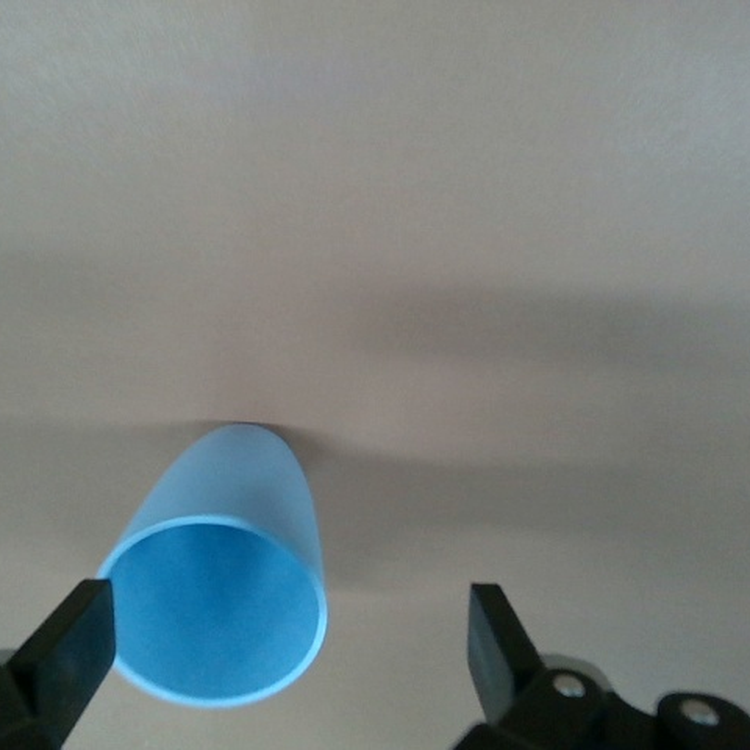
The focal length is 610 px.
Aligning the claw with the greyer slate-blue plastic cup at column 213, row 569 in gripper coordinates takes 0.043 metres left and 0.038 metres down.
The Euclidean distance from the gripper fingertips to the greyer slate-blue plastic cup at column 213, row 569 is 0.116 metres.
